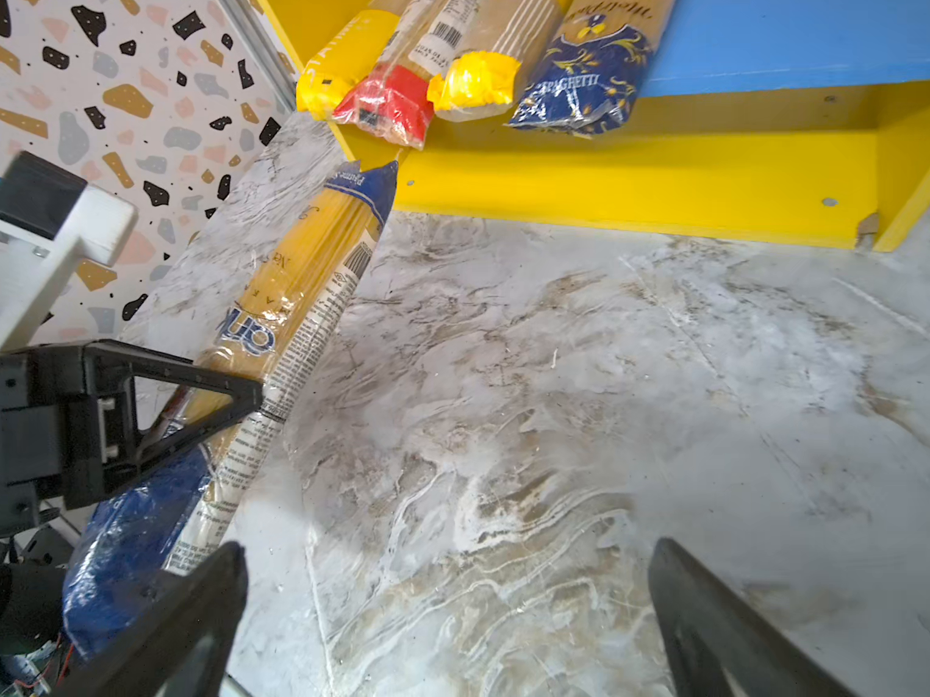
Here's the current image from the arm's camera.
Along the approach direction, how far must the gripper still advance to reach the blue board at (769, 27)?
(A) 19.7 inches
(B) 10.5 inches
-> (B)
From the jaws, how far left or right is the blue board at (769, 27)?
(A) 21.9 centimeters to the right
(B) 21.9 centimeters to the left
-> (A)
